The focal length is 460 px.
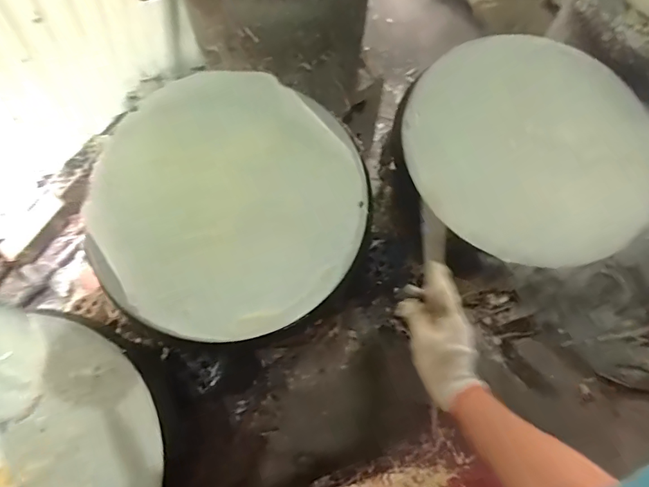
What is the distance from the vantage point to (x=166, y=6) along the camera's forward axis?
1395mm

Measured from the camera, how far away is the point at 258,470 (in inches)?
49.74

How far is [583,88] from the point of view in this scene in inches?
27.60

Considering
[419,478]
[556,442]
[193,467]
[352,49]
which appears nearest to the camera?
[556,442]

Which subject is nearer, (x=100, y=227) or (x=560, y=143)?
(x=100, y=227)

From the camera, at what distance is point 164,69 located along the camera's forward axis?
154.3cm

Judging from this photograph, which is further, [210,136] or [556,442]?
[210,136]

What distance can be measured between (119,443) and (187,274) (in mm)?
221

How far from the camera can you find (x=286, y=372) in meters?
1.342

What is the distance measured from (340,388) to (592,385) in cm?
73.8

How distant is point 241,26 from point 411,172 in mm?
402

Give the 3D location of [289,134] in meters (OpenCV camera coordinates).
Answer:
(-0.051, -0.158, 0.668)

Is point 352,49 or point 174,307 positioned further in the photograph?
point 352,49

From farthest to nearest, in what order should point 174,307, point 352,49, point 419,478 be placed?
point 352,49 > point 174,307 > point 419,478

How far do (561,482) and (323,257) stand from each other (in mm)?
376

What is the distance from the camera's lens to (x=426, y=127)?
2.195ft

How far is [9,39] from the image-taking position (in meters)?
0.928

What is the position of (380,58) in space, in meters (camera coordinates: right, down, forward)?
(0.215, -0.712, 1.765)

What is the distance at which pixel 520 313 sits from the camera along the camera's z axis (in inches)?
52.51

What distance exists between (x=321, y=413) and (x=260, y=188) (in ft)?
2.894

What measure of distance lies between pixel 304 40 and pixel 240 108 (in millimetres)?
257

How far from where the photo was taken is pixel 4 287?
143.1 cm

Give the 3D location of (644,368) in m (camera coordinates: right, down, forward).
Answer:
(0.644, 0.252, 0.912)
